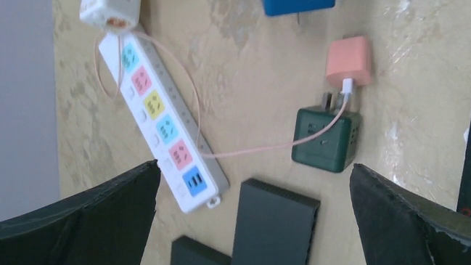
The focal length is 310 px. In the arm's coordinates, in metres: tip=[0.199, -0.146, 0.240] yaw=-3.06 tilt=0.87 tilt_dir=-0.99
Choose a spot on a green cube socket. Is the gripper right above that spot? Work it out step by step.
Green cube socket: at (326, 139)
Going straight down, the gripper lands at: (352, 127)
Gap right in the image ≈ -0.022 m
Gap up in the image ≈ -0.012 m
Image right, in the arm's axes = (cos(yaw), sin(yaw)) = (cos(-3.06), sin(-3.06)) = (-0.997, -0.082)
Image up, in the arm's axes = (-sin(yaw), cos(yaw)) = (0.082, -0.997)
Move = gap right × image right + gap up × image up = -0.022 × (-0.997, -0.082) + (-0.012) × (0.082, -0.997) = (0.021, 0.014) m
Goal = tip + move = (0.199, -0.146) + (0.021, 0.014) = (0.220, -0.132) m
Distance to move = √(0.021² + 0.014²) = 0.025 m
Lined up (within 0.02 m)? 0.025 ≥ 0.02, so no
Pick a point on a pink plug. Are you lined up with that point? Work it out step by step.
Pink plug: at (349, 62)
Going straight down, the gripper lands at: (352, 127)
Gap right in the image ≈ -0.008 m
Gap up in the image ≈ 0.064 m
Image right, in the arm's axes = (cos(yaw), sin(yaw)) = (cos(-3.06), sin(-3.06)) = (-0.997, -0.082)
Image up, in the arm's axes = (-sin(yaw), cos(yaw)) = (0.082, -0.997)
Move = gap right × image right + gap up × image up = -0.008 × (-0.997, -0.082) + 0.064 × (0.082, -0.997) = (0.013, -0.063) m
Goal = tip + move = (0.199, -0.146) + (0.013, -0.063) = (0.212, -0.209) m
Distance to move = √(0.013² + (-0.063)²) = 0.064 m
Lined up (within 0.02 m)? 0.064 ≥ 0.02, so no
